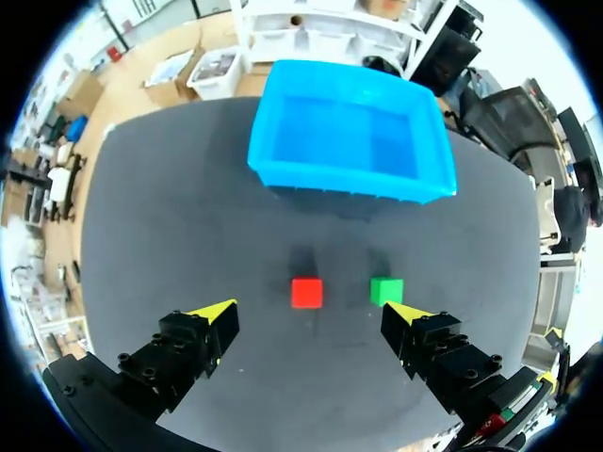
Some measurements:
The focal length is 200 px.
Prompt: For the spot at pixel (387, 141) and the spot at pixel (173, 307), whose distance to the camera is larger?
Response: spot at pixel (387, 141)

Prompt: Give me the direct distance from the spot at pixel (387, 141) to the spot at pixel (277, 201). Answer in m. Leave out the unit.
Response: 0.181

Prompt: What distance separates the spot at pixel (424, 253) from the camera? Answer in m. Leave out the unit.
Response: 0.243

Prompt: In this picture, how far from the camera is the spot at pixel (350, 337)? Answer in m. Leave out the unit.
Response: 0.223

Prompt: Length of the straight line joining the spot at pixel (350, 337) and the spot at pixel (313, 212)? Answer in m. Leave out the unit.
Response: 0.165

